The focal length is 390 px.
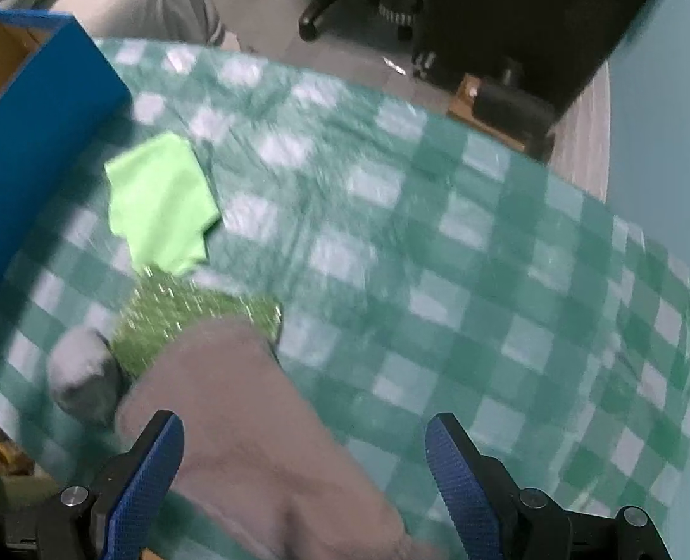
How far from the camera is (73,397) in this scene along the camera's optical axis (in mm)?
191

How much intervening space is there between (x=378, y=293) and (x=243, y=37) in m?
1.31

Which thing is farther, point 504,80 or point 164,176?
point 504,80

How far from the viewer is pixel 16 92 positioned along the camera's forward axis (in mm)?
178

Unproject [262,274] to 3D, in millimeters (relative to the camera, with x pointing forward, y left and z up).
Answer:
(250, 53, 4)

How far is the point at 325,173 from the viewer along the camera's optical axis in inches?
10.50

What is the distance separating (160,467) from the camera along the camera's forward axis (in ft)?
0.28

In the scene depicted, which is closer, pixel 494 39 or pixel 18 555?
pixel 18 555

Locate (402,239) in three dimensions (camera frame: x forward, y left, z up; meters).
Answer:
(0.256, -0.038, 0.027)

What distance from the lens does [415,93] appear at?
43.10 inches

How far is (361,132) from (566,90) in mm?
906

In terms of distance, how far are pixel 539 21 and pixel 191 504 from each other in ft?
3.47

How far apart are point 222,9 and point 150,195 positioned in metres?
1.41

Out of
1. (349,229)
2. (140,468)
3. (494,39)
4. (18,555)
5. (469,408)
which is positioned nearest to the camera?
(18,555)

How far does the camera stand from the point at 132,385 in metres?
0.23

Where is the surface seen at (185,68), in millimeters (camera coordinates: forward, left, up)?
(291, 135, 194)

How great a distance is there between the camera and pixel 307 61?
44.17 inches

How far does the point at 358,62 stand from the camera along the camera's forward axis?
1.12 metres

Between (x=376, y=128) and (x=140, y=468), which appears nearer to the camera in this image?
(x=140, y=468)

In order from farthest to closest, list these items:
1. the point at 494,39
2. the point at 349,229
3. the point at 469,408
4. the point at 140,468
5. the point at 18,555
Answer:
the point at 494,39, the point at 349,229, the point at 469,408, the point at 140,468, the point at 18,555

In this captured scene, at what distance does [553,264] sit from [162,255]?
27.5cm

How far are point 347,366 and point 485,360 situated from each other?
3.53 inches

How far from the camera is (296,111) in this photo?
0.913 ft
